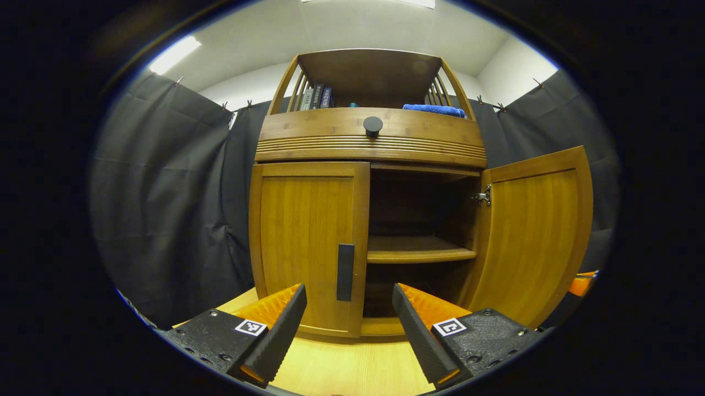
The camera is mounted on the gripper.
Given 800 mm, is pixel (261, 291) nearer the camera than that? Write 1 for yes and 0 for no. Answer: 1
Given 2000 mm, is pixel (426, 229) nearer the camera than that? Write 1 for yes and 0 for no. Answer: 1
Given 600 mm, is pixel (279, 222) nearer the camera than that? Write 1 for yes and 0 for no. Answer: 1
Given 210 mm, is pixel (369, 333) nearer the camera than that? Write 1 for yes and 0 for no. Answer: 0
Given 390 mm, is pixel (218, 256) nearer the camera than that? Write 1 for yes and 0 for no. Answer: 0
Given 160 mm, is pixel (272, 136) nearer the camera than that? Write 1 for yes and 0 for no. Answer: 0
